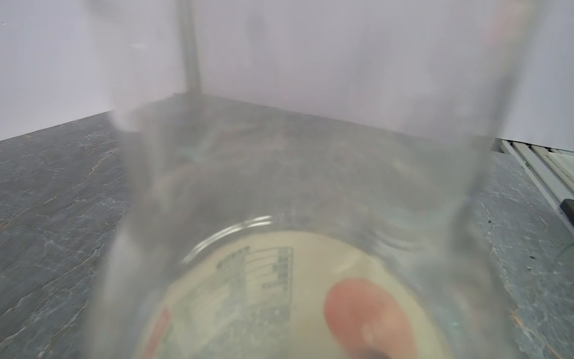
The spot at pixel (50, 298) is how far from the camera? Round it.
17 cm
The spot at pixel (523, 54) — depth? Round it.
45 cm
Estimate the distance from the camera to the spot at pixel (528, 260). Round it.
23 cm
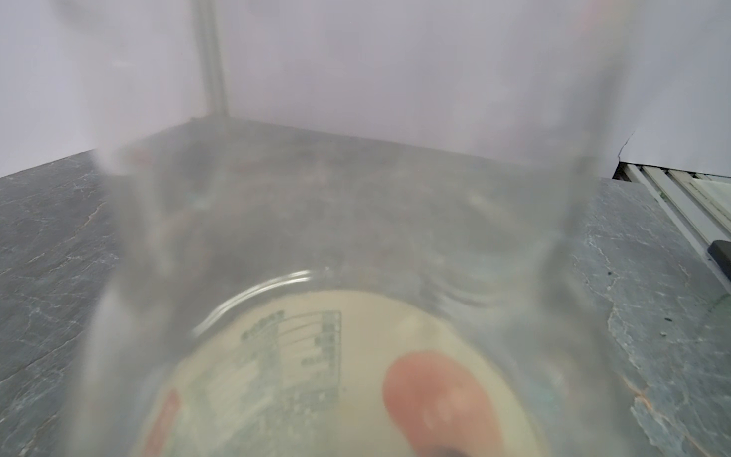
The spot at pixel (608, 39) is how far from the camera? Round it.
47 cm
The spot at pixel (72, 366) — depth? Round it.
17 cm
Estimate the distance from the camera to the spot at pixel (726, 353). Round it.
23 cm
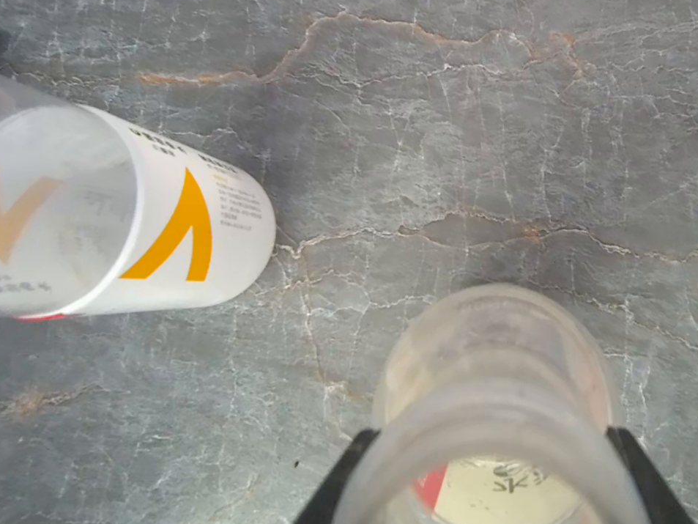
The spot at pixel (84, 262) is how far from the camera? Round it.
18 cm
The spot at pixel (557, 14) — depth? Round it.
24 cm
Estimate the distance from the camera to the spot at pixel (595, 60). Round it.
23 cm
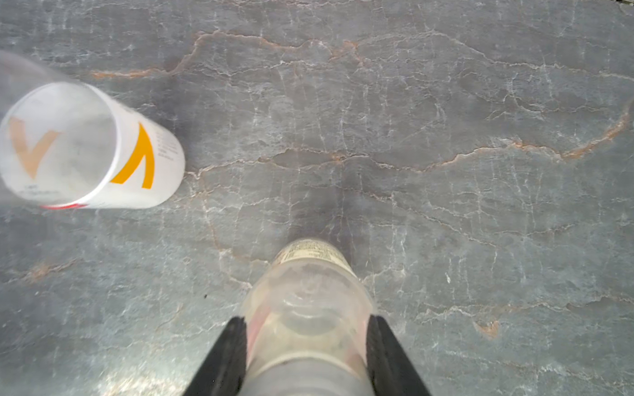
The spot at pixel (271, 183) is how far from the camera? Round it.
27 cm
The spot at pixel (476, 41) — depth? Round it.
28 cm
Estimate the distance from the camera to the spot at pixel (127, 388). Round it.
25 cm
